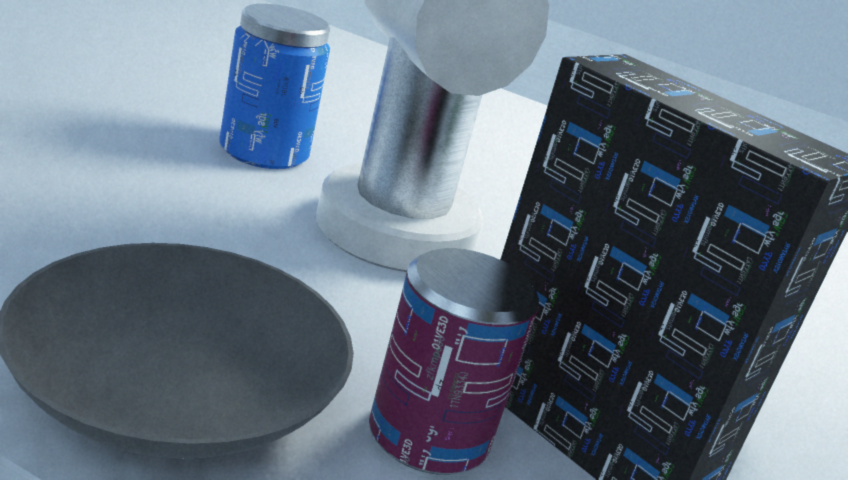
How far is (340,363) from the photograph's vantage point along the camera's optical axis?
0.538 metres

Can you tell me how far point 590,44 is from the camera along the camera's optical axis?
481.9cm

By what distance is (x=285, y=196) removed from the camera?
2.618 feet

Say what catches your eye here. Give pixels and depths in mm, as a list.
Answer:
- bowl (174, 348): 568 mm
- jar (274, 86): 798 mm

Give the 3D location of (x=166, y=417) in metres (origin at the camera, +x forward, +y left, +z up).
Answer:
(0.512, 0.141, -0.097)

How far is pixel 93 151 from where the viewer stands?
31.05 inches

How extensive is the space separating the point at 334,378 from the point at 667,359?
0.184 m

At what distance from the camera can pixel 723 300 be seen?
0.478 meters

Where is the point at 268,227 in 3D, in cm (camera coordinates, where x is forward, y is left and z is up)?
(74.2, 12.3, 1.0)

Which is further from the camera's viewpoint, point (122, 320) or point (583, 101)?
point (122, 320)

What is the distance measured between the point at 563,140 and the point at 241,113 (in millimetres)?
372

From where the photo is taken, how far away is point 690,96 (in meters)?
0.512

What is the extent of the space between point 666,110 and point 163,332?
1.068ft

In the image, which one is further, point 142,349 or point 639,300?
point 142,349

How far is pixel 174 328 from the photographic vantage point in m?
0.583

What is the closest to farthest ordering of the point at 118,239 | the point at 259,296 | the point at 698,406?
the point at 698,406 < the point at 259,296 < the point at 118,239

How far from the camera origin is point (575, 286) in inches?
21.43

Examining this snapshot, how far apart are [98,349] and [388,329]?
19.5 centimetres
